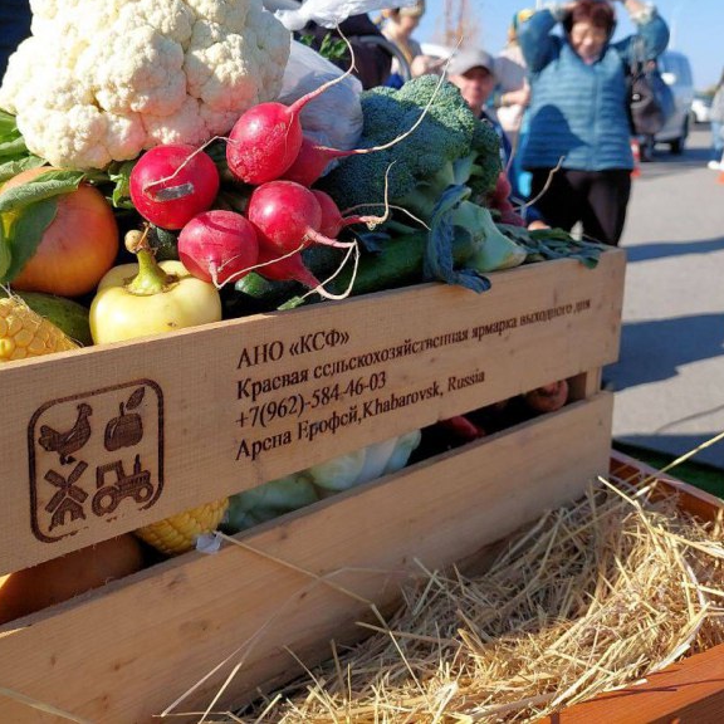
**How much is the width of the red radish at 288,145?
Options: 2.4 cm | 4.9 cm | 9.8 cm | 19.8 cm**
4.9 cm

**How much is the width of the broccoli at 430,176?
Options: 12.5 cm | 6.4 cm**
12.5 cm

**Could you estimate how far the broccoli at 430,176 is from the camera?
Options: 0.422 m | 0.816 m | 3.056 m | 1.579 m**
0.816 m

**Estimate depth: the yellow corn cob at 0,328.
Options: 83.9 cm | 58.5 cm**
58.5 cm

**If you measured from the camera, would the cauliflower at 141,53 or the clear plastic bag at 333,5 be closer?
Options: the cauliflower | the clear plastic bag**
the cauliflower

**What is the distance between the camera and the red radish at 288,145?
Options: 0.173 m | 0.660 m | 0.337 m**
0.660 m

